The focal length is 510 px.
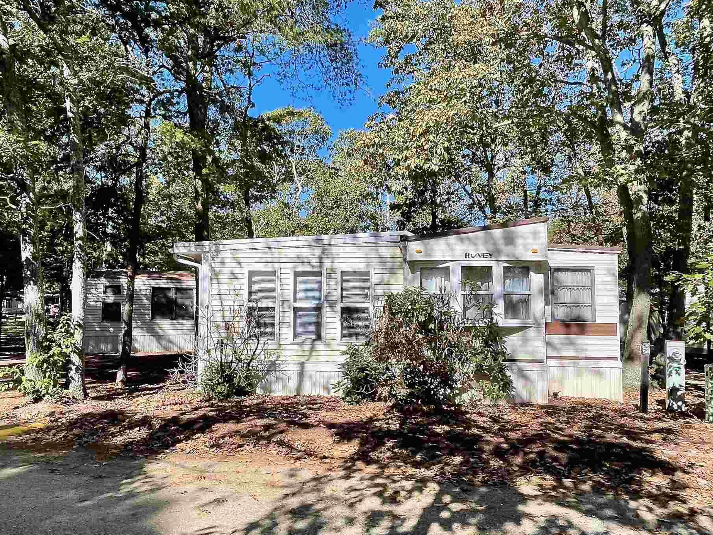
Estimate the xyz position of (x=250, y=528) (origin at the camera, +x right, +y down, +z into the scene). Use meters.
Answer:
(-0.94, 2.27, 4.37)

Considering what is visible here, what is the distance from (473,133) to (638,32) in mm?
4085

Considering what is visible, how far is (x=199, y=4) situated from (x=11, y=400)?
9347mm

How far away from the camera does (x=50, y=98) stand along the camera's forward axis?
10230 millimetres

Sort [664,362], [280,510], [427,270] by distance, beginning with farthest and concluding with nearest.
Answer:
[664,362] → [427,270] → [280,510]

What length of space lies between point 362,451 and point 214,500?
89.4 inches

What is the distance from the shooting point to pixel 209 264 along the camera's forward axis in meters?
10.6

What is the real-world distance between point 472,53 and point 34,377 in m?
12.1

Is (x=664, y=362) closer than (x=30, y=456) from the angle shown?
No

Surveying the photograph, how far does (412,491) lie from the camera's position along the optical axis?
533cm

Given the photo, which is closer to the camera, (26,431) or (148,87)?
(26,431)

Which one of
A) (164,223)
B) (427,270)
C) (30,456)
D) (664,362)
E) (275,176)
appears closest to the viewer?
(30,456)

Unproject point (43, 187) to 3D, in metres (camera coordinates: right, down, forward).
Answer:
(-6.12, -1.55, 9.70)

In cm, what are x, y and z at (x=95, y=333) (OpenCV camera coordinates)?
(-977, 247, 1858)

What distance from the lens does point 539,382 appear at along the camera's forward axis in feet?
32.7

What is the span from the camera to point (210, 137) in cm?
1243

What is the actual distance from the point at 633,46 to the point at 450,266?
7884 millimetres

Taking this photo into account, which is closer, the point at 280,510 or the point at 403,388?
the point at 280,510

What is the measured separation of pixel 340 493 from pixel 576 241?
17.7 metres

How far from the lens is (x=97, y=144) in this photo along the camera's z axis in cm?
1166

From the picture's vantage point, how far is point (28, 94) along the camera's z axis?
9.95 m

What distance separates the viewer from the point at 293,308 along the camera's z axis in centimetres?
1048

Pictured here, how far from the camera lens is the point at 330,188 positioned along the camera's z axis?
27.4 m
